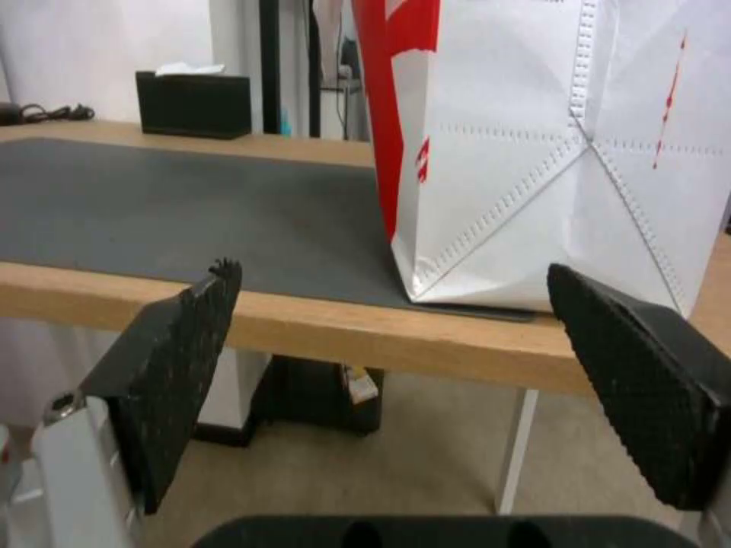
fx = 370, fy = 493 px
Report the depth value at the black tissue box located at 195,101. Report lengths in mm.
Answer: 776
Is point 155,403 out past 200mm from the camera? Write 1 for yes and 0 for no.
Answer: 0
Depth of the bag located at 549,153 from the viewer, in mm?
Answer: 254
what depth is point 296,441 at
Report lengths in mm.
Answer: 1248
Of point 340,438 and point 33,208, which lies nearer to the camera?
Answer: point 33,208
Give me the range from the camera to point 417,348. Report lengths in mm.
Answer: 273
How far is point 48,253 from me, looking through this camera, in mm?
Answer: 343
